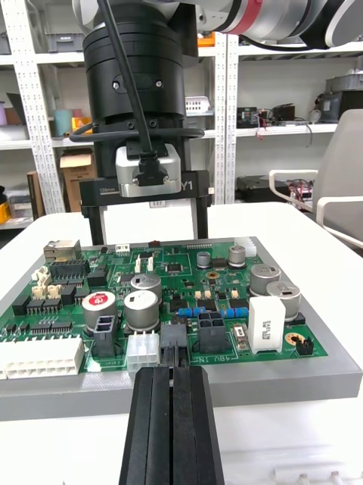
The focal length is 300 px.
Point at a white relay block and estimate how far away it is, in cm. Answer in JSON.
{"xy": [265, 324], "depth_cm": 13.5}
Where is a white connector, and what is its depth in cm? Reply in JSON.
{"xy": [141, 350], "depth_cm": 13.4}
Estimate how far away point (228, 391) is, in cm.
12.9
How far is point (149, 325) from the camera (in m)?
0.16
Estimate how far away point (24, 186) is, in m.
2.46
